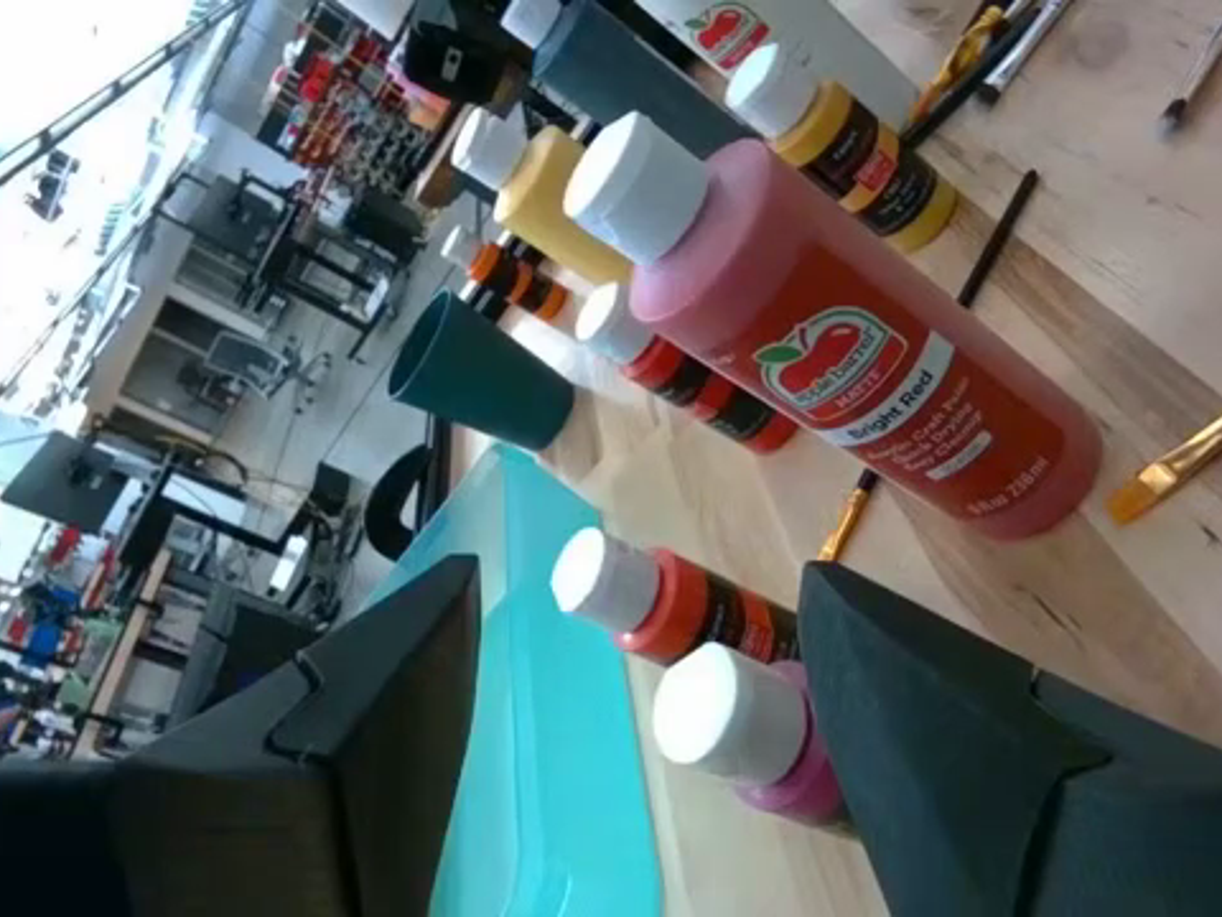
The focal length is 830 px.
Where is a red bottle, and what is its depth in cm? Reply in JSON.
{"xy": [670, 607], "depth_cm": 24.3}
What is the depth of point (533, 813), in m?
0.276
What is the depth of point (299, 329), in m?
4.679
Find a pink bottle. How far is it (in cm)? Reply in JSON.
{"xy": [780, 294], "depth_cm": 18.3}
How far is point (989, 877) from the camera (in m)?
0.066
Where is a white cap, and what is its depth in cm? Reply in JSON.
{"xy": [637, 187], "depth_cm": 17.7}
